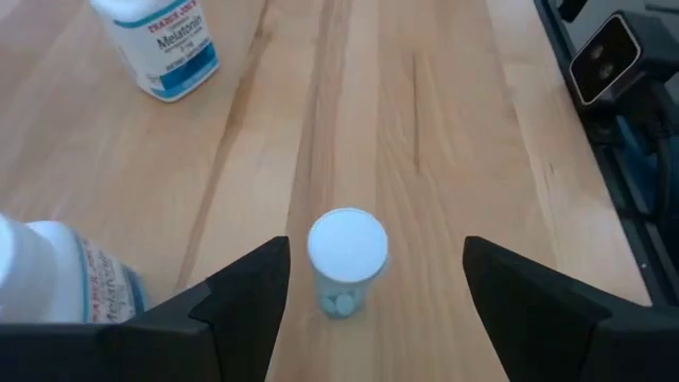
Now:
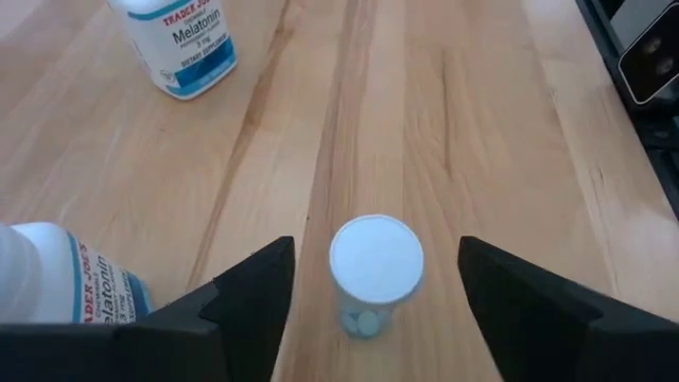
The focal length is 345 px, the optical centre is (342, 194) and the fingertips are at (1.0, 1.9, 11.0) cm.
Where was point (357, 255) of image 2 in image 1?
[332, 243]
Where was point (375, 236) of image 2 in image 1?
[348, 226]
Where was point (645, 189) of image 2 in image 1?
[589, 181]
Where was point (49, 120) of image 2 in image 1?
[38, 120]
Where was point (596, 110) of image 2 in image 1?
[551, 109]
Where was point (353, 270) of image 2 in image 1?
[330, 256]
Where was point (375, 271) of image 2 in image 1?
[346, 256]
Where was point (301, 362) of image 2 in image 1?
[285, 344]
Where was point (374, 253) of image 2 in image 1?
[346, 241]
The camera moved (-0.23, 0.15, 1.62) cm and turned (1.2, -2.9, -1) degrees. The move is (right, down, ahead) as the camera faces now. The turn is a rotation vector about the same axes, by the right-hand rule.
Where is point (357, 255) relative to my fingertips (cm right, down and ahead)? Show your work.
Same point in image 1: (332, 243)
Lens distortion: small
Without the rotation = (332, 243) rotated by (-1.2, 2.9, 1) degrees = (349, 250)
Shift in x = 349 - 357 = -8 px, too small to triangulate
Depth: about 9.3 cm
Right of the camera = (x - centre x) * depth / focal length = (357 - 342) * 9.3 / 345 = 0.4 cm
Down from the camera = (y - centre y) * depth / focal length = (255 - 194) * 9.3 / 345 = 1.6 cm
Offset = (right, down, depth) - fingertips = (0.4, 1.6, 9.3) - (1.0, 1.9, 11.0) = (-0.6, -0.3, -1.7) cm
Would closing now pinch that exact spot? yes
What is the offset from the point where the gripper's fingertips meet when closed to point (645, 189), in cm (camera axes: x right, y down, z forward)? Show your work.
Same point in image 1: (589, 181)
Lens distortion: small
Without the rotation = (589, 181) rotated by (-1.2, 2.9, 1) degrees = (616, 193)
Shift in x = 616 - 645 = -29 px
Pixels from centre = 616 - 342 = 274 px
Depth = (focal length * move right - pixels from centre * move ahead) / shift = (345 * (-0.23) - 274 * 1.62) / (-29) = (-79.35 - 443.88) / (-29) = -523.23 / (-29) = 18.0 cm
Right of the camera: about 16.1 cm
Down from the camera: about -0.3 cm
Offset = (right, down, depth) - fingertips = (16.1, -0.3, 18.0) - (1.0, 1.9, 11.0) = (15.1, -2.2, 7.0) cm
Would closing now pinch that exact spot? no
